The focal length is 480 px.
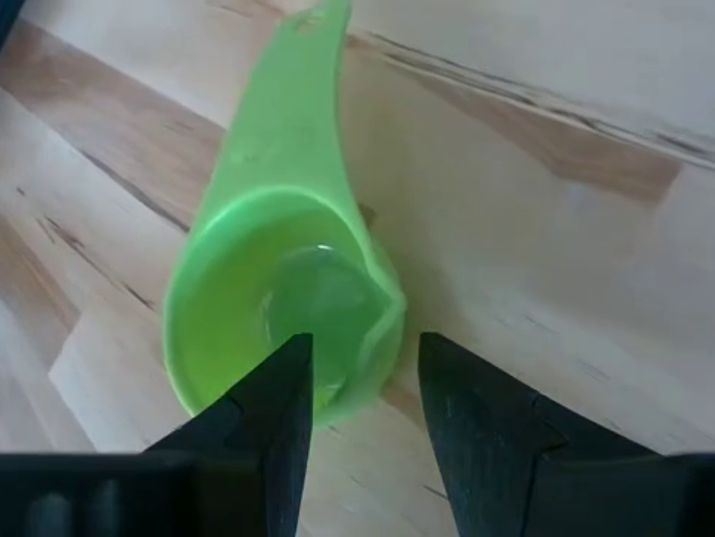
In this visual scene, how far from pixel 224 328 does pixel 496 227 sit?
0.265 ft

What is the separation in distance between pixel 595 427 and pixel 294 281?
97 millimetres

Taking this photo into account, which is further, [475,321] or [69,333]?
[69,333]

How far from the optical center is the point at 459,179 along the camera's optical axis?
140mm

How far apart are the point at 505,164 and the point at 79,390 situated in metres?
0.185

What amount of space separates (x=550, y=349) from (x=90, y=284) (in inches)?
7.36

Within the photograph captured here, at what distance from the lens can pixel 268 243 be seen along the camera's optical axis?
0.139 metres

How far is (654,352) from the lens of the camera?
0.110 meters

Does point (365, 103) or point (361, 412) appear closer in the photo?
point (361, 412)

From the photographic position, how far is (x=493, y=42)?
14.5cm

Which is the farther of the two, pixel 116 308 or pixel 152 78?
pixel 152 78

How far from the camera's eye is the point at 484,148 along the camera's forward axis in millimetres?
138

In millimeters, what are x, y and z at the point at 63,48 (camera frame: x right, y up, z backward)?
(-169, 126, -265)

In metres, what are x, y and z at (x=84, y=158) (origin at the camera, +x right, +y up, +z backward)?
(-0.135, 0.054, -0.230)

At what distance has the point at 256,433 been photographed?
61 millimetres

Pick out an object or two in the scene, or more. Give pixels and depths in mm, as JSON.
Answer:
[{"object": "green cup", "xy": [282, 305], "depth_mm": 146}]

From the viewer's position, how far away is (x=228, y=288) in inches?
5.40

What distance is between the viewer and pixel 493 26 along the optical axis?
14.6cm
